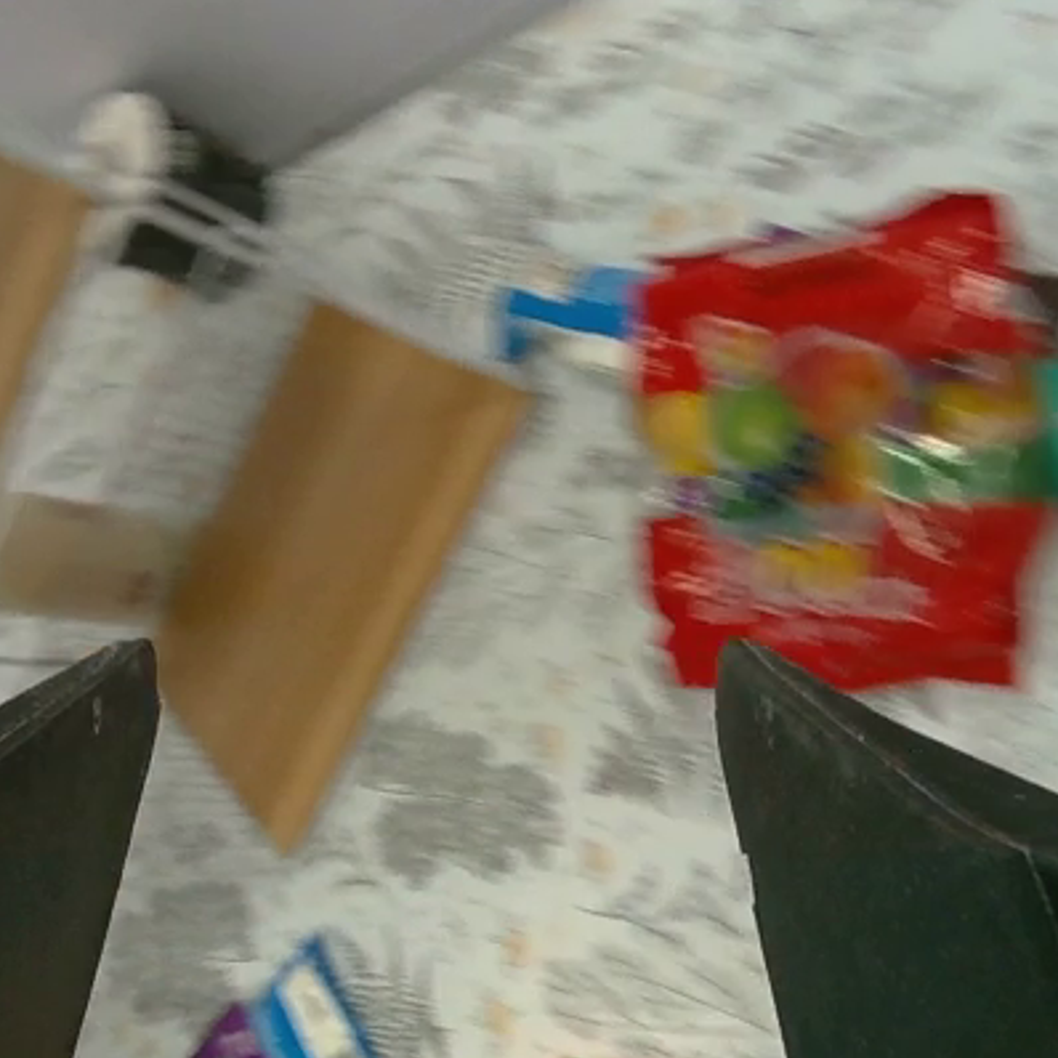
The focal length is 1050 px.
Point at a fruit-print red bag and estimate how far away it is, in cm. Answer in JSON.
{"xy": [841, 384], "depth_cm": 36.1}
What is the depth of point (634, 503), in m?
0.482
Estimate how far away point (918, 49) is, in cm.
42.8
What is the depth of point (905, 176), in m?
0.423
